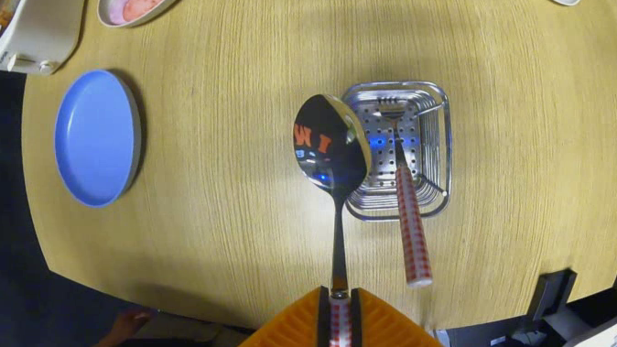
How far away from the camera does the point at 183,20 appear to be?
0.32 metres

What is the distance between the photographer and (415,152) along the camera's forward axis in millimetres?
270

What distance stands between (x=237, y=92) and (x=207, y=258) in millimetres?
235

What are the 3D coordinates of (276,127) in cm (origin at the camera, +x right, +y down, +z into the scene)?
(-3.3, -5.4, 30.8)

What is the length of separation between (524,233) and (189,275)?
16.76 inches

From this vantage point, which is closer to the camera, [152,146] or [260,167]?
[260,167]

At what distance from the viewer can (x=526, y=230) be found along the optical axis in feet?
0.86

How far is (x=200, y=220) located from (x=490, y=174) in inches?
13.12

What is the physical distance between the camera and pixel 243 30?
0.987ft

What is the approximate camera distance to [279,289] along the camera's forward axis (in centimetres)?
34.2

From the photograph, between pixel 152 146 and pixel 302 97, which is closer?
pixel 302 97

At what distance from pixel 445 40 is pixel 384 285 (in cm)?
31.1

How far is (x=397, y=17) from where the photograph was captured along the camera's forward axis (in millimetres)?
260

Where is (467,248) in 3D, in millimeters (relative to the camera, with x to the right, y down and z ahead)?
(169, 94, 282)

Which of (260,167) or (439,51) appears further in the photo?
(260,167)

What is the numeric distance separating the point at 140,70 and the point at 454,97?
0.39 meters

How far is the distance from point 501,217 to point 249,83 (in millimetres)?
318

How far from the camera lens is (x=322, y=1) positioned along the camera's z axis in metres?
0.28

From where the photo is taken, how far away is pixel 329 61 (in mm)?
285

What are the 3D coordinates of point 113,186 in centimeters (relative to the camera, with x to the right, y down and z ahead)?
(-27.8, 2.1, 36.0)

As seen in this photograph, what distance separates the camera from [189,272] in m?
0.37
